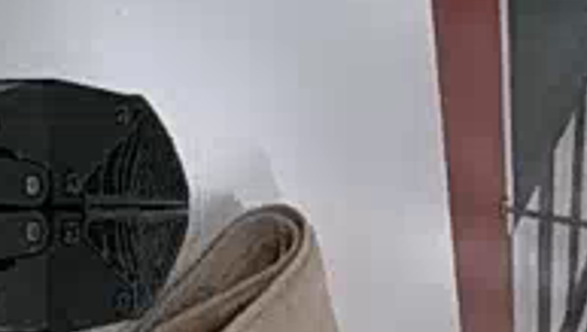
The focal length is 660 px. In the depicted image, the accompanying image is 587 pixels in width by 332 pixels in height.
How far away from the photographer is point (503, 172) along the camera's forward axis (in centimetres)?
366.6

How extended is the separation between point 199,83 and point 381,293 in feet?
0.936

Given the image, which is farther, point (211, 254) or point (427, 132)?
point (427, 132)

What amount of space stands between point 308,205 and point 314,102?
0.069m

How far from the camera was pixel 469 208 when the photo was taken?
3.281m

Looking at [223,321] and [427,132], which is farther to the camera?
[427,132]

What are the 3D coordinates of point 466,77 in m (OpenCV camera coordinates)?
(0.803, -0.409, 2.989)

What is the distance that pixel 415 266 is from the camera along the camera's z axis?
0.598 m

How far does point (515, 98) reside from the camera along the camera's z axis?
11.880ft

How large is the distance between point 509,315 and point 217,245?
4.275 metres

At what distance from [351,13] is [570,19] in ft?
14.517

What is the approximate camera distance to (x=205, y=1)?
0.333 meters

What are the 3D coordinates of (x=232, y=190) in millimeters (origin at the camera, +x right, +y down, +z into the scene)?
(-32, 14, 377)

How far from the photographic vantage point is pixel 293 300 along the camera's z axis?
1.141ft

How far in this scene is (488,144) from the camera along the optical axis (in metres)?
3.369

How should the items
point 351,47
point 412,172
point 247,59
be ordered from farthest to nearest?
point 412,172 → point 351,47 → point 247,59

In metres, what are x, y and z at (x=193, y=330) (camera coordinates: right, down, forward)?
(-0.046, 0.077, 0.316)

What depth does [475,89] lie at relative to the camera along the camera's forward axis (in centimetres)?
311.3

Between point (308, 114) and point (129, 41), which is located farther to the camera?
point (308, 114)

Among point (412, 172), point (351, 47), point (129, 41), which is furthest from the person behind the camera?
point (412, 172)

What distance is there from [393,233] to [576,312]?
6.566 meters

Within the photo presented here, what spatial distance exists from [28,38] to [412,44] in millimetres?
318

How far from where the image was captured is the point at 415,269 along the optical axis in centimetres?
59.9
